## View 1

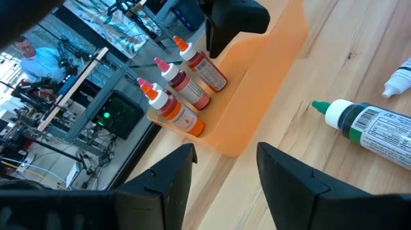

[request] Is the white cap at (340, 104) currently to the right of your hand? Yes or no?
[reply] yes
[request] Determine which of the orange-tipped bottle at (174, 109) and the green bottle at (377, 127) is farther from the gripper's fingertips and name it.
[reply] the orange-tipped bottle
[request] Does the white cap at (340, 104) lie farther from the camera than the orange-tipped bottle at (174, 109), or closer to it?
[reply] closer
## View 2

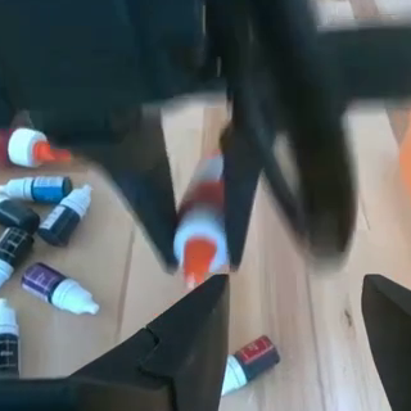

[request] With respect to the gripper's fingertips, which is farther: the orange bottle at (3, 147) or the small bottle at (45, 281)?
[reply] the orange bottle
